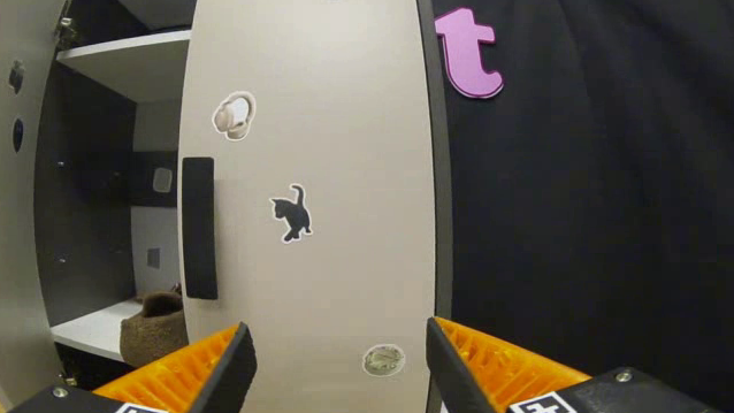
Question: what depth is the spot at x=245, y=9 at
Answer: 318mm

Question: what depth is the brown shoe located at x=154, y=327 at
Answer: 342mm

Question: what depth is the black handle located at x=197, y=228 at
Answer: 286mm

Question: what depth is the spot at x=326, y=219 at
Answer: 328mm

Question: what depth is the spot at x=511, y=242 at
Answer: 814mm

